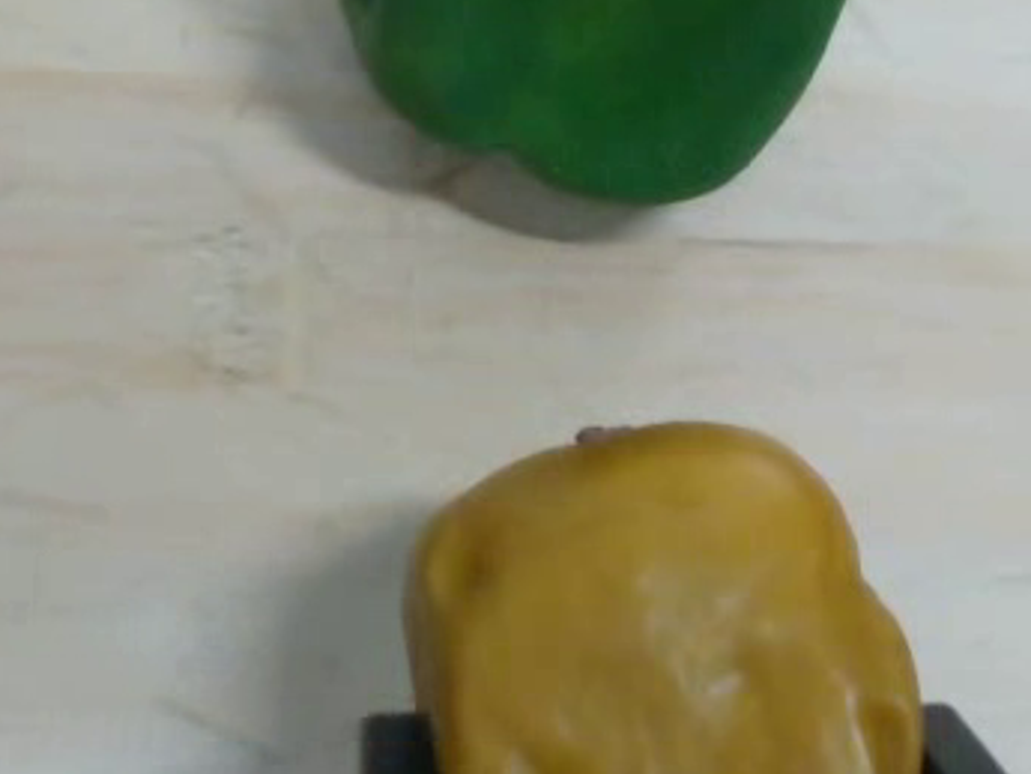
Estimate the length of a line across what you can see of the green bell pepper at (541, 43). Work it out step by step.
True size ≈ 6.4 cm
Edge pixels: (354, 43), (826, 43)
Size in pixels = 826 − 354 = 472 px
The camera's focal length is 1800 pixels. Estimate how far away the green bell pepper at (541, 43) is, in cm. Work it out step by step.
Distance from the camera = focal length × true size / size in pixels = 1800 × 6.4 / 472 = 24.4 cm
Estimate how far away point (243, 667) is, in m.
0.233
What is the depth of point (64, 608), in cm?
23.1
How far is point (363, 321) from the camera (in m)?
0.253
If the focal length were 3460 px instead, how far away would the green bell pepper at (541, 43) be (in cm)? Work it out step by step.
Distance from the camera = focal length × true size / size in pixels = 3460 × 6.4 / 472 = 46.9 cm
